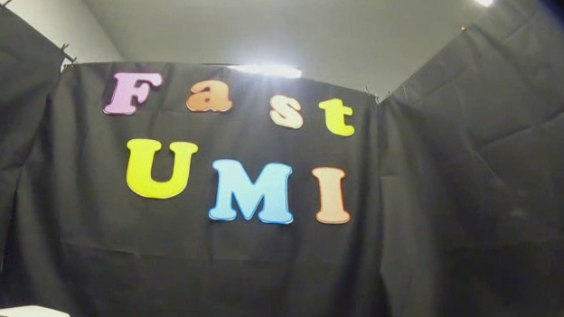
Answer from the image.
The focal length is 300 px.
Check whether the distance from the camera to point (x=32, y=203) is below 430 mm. nope
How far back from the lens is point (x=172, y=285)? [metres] 1.000
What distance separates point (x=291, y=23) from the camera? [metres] 3.152
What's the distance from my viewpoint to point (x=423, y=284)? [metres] 0.957
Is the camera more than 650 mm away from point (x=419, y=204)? yep
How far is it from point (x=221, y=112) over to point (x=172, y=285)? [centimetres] 107.2
